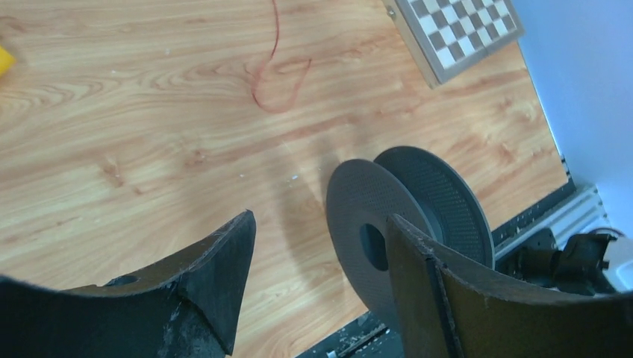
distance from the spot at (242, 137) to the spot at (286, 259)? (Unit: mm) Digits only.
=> 165
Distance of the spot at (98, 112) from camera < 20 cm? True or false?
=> False.
